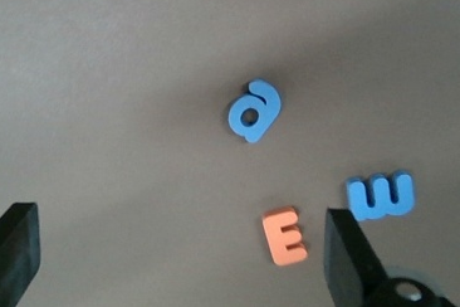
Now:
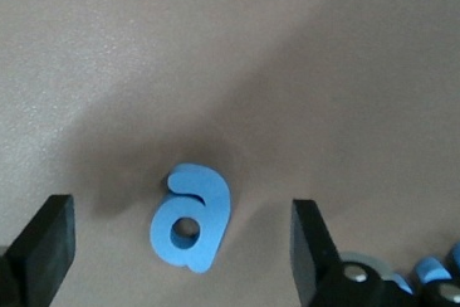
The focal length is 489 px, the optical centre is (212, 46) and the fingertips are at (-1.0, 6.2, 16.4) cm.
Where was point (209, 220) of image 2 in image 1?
[265, 113]
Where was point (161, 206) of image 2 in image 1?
[239, 99]
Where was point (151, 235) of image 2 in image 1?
[229, 115]
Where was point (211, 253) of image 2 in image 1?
[262, 133]
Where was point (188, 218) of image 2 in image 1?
[253, 109]
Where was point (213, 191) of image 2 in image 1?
[272, 97]
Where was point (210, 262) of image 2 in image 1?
[260, 138]
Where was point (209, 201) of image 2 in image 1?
[268, 102]
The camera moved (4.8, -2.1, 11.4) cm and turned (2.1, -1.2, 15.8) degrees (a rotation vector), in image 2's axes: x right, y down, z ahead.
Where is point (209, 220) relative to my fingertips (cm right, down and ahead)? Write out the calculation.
Same point in image 1: (265, 113)
Lens distortion: small
Corrected for the turn = (265, 113) rotated by (-2.1, 1.2, -15.8) degrees = (294, 113)
Parallax in y = 113 - 220 = -107 px
Pixels from centre = 113 - 46 = 67 px
Depth = (focal length * move down - pixels from centre * move ahead) / parallax = (489 * (-2.1) - 67 * 11.4) / (-107) = (-1026.9 - 763.8) / (-107) = -1790.7 / (-107) = 16.7 cm
Right of the camera = (x - centre x) * depth / focal length = (209 - 212) * 16.7 / 489 = -0.1 cm
Down from the camera = (y - centre y) * depth / focal length = (220 - 46) * 16.7 / 489 = 5.9 cm
From the fingertips = (right, down, depth) - fingertips = (-0.1, 5.9, 16.7) - (-1.0, 6.2, 16.4) = (0.9, -0.3, 0.3) cm
Between the fingers? yes
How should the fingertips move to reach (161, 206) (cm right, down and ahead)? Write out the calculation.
Same point in image 1: (239, 99)
Lens distortion: small
Corrected for the turn = (239, 99) rotated by (-2.1, 1.2, -15.8) degrees = (265, 106)
Parallax in x = 265 - 161 = 104 px
Pixels from centre = 265 - 212 = 53 px
Depth = (focal length * move right - pixels from centre * move ahead) / parallax = (489 * 4.8 - 53 * 11.4) / 104 = (2347.2 - 604.2) / 104 = 1743 / 104 = 16.8 cm
Right of the camera = (x - centre x) * depth / focal length = (161 - 212) * 16.8 / 489 = -1.8 cm
Down from the camera = (y - centre y) * depth / focal length = (206 - 46) * 16.8 / 489 = 5.5 cm
From the fingertips = (right, down, depth) - fingertips = (-1.8, 5.5, 16.8) - (-1.0, 6.2, 16.4) = (-0.8, -0.7, 0.4) cm
Between the fingers? yes
